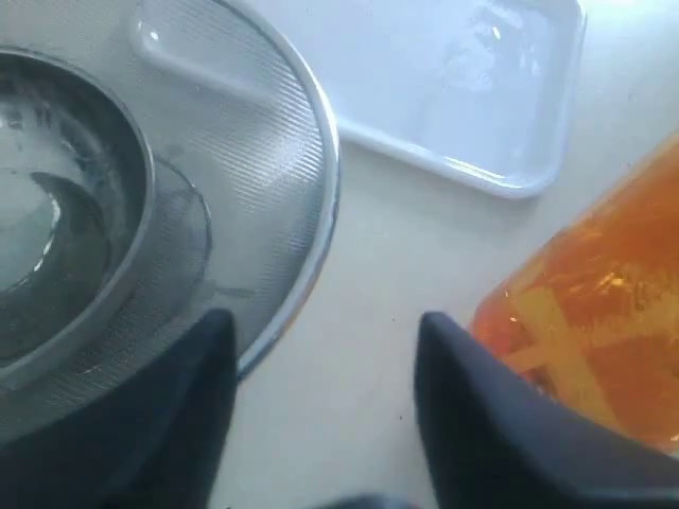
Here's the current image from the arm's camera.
[INFO] the surface at <511, 260> camera distance: 26.5 cm
[INFO] straight-line distance the surface at <545, 137> to the surface at <474, 242>: 9.0 cm
[INFO] more distant of the surface at <476, 31> / the surface at <474, 242>: the surface at <476, 31>
[INFO] the surface at <93, 247> depth estimate: 22.2 cm
